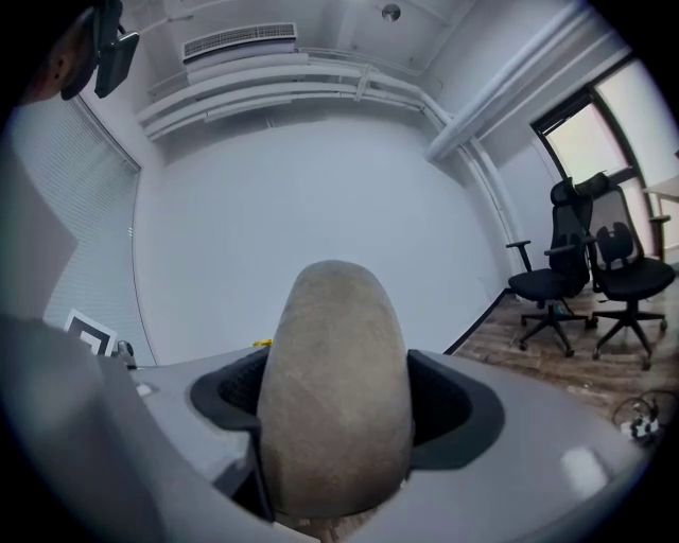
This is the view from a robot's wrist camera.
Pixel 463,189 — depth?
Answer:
161.7 centimeters
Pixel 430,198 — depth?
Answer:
140.6 centimeters
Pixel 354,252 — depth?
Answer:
111.9 centimeters
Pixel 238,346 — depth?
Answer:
84.5 centimeters
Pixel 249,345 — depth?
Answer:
86.5 centimeters
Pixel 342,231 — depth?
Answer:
112.0 centimeters
